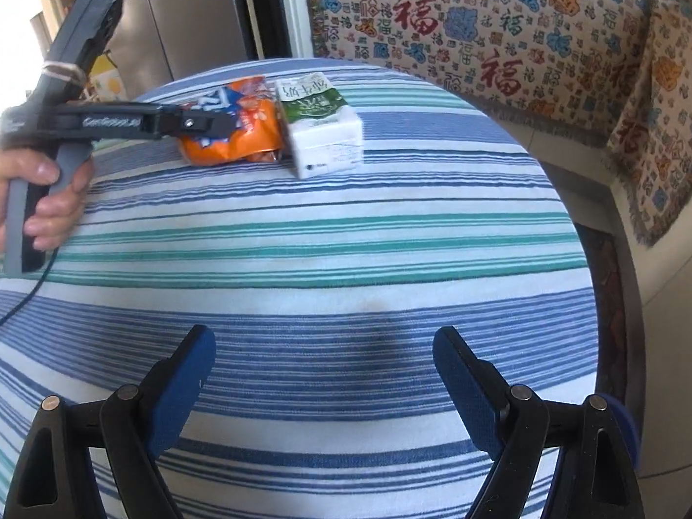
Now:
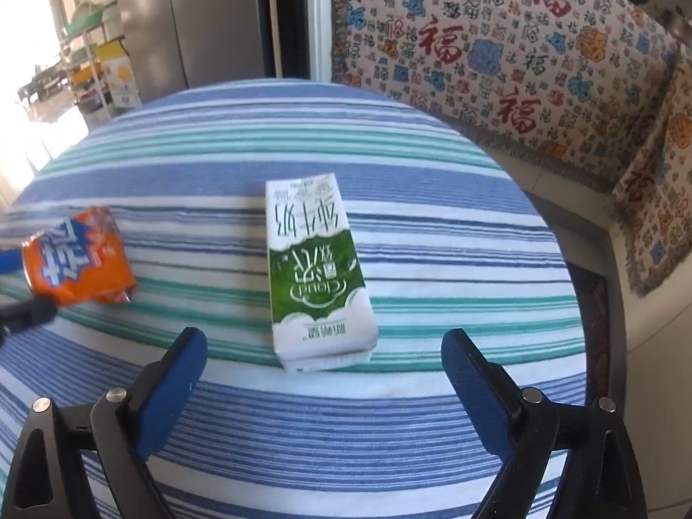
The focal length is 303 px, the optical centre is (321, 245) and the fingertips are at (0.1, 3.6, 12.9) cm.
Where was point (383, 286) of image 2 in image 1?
[355, 208]
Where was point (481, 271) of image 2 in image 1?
[458, 190]
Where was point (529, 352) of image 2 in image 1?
[523, 264]
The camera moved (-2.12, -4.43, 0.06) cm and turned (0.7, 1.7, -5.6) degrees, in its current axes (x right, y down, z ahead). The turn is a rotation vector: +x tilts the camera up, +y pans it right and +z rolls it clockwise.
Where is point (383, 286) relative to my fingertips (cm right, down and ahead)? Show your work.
Match in image 1: (355, 208)
Lens distortion: small
Corrected for the turn = (355, 208) rotated by (-0.7, -1.7, 5.6) degrees = (349, 215)
Parallax in y = 215 - 286 = -71 px
Pixels from centre = 215 - 245 = -30 px
Depth = (focal length * move down - pixels from centre * move ahead) / parallax = (303 * (-4.43) - (-30) * 0.06) / (-71) = (-1342.29 - (-1.8)) / (-71) = -1340.49 / (-71) = 18.9 cm
Right of the camera = (x - centre x) * depth / focal length = (383 - 321) * 18.9 / 303 = 3.9 cm
Down from the camera = (y - centre y) * depth / focal length = (286 - 245) * 18.9 / 303 = 2.6 cm
Offset = (right, down, depth) - fingertips = (3.9, 2.6, 18.9) - (0.1, 3.6, 12.9) = (3.8, -1.0, 6.0) cm
If I closed now, would that point be between the fingertips? no
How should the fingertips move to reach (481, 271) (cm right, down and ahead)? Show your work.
Match in image 1: (458, 190)
Lens distortion: too large to triangulate
Depth by eye: about 18.9 cm
Right of the camera: about 11.1 cm
Down from the camera: about 1.8 cm
Offset = (right, down, depth) - fingertips = (11.1, 1.8, 18.9) - (0.1, 3.6, 12.9) = (11.0, -1.8, 6.0) cm
If I closed now, would that point be between the fingertips? no
